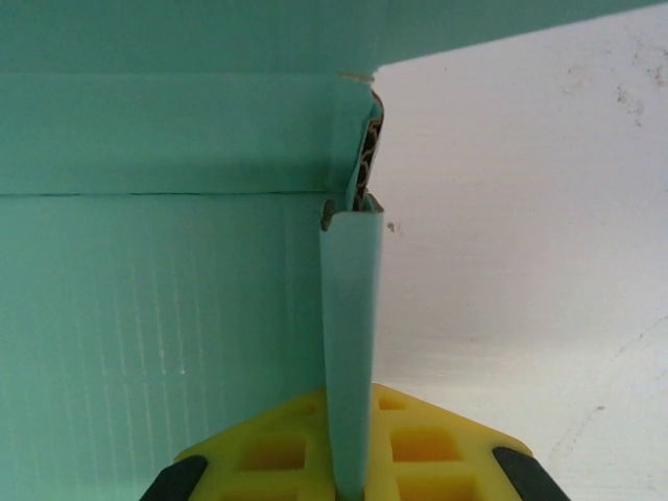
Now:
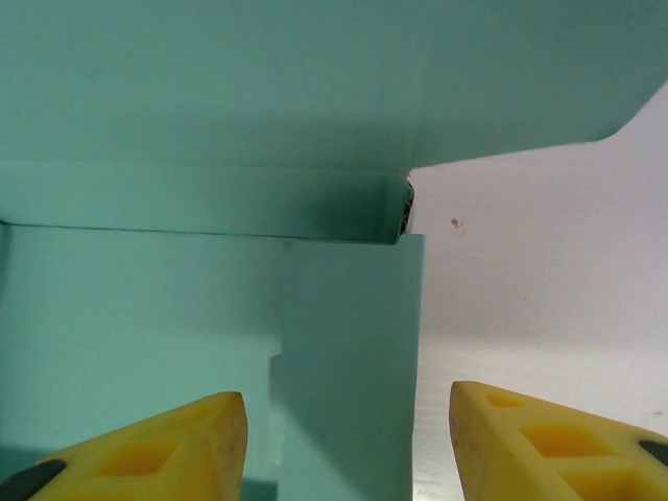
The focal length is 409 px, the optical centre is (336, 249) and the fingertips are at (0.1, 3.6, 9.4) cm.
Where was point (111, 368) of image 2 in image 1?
out of view
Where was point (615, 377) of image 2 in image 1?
[560, 375]
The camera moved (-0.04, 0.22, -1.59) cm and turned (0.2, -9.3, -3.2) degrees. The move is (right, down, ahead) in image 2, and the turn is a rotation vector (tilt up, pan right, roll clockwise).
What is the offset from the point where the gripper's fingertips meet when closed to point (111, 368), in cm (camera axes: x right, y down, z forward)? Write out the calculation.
Same point in image 1: out of view, so can't triangulate
Depth by eye ≈ 14.1 cm
Right of the camera = (x − centre x) × depth ÷ focal length = (111 − 336) × 14.1 ÷ 409 = -7.8 cm
Down from the camera = (y − centre y) × depth ÷ focal length = (368 − 249) × 14.1 ÷ 409 = 4.1 cm
Offset = (right, down, depth) − fingertips = (-7.8, 4.1, 14.1) − (0.1, 3.6, 9.4) = (-7.9, 0.5, 4.7) cm
Would the fingertips close on that exact spot? no
